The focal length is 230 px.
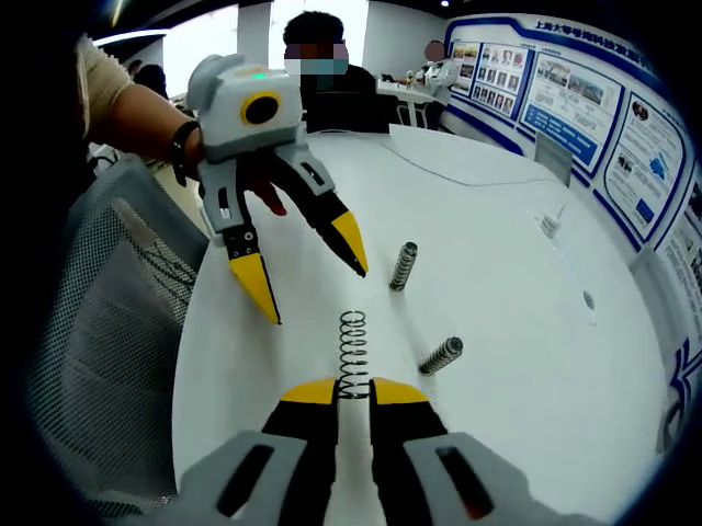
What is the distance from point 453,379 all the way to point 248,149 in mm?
256

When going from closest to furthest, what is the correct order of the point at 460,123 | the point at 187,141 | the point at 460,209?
the point at 187,141, the point at 460,209, the point at 460,123

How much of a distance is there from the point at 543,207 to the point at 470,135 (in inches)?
122.60

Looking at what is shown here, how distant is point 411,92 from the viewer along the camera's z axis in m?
1.599

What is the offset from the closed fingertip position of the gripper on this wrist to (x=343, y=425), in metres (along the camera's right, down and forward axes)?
(-0.013, 0.056, 0.022)

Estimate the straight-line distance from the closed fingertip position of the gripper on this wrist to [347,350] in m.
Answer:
0.066

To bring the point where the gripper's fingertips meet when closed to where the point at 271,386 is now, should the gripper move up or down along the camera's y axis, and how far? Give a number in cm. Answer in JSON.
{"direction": "down", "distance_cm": 3.1}

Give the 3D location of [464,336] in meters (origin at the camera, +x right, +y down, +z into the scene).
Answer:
(0.108, 0.065, 0.205)

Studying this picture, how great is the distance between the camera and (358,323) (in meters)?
0.205

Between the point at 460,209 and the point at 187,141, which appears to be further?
the point at 460,209

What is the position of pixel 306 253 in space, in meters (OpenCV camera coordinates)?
(-0.054, -0.019, 0.253)

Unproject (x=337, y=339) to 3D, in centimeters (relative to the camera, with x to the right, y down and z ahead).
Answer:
(-1.6, 5.9, 19.5)

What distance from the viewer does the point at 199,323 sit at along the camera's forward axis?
0.609 ft

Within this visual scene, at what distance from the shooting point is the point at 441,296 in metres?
0.233

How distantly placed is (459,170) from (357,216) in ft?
1.043

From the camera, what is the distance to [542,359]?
7.38 inches

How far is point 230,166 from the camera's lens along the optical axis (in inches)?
5.54

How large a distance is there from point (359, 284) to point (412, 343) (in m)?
0.080

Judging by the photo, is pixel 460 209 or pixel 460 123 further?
pixel 460 123

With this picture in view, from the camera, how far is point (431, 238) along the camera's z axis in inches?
11.41

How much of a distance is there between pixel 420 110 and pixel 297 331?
2369 millimetres

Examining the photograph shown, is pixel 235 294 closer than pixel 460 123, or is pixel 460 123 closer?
pixel 235 294

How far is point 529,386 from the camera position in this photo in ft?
0.553

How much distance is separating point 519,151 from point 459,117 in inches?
55.21

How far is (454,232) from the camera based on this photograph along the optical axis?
0.303m

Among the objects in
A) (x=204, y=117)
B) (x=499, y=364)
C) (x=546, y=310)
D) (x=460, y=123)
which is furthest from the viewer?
(x=460, y=123)

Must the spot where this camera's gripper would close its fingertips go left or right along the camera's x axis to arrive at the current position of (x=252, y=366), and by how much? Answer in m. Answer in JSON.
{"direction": "left", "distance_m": 0.090}
